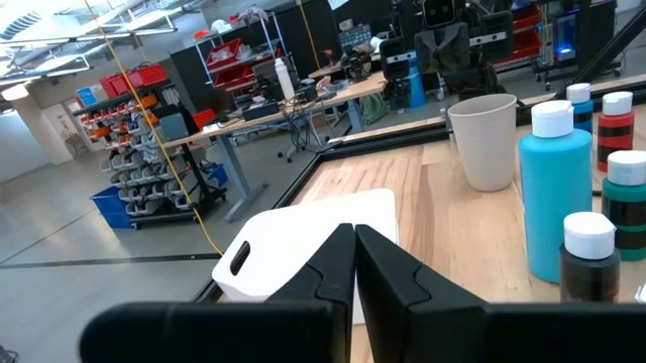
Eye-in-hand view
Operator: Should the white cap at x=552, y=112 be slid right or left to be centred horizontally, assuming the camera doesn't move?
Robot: left
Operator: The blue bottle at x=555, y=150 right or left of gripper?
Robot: right
